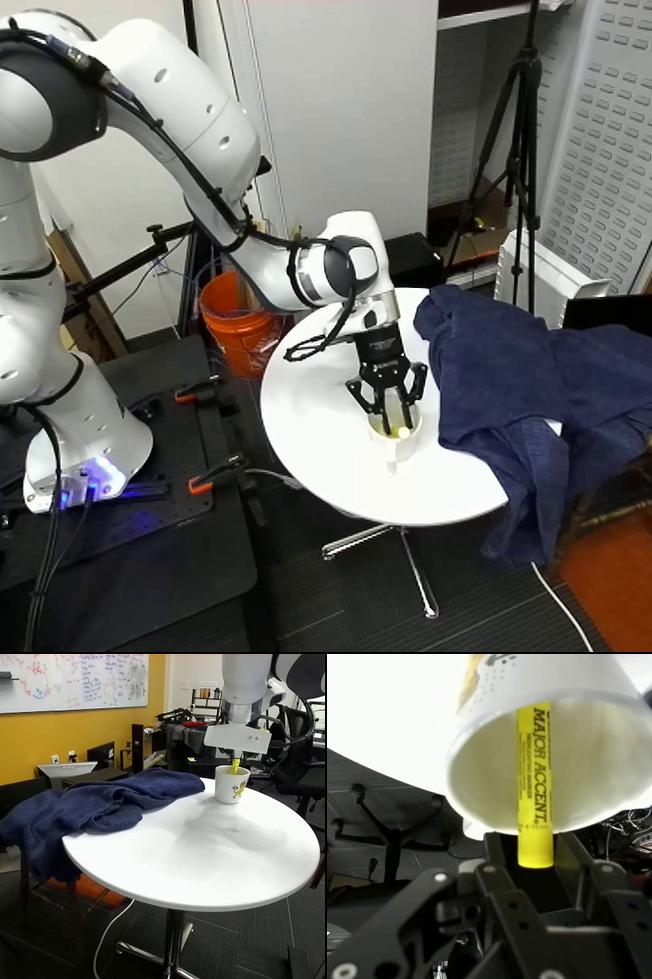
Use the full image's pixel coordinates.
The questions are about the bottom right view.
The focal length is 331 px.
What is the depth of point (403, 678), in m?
0.198
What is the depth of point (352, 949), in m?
0.085
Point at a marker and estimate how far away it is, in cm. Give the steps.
Location: (534, 785)
Edge pixels: (517, 785), (551, 785)
Size in the image = 551 - 517 = 34 px
Real size ≈ 1.6 cm
Depth = focal length × real size / size in the image = 331 × 1.6 / 34 = 15.6 cm
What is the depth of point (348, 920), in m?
1.469
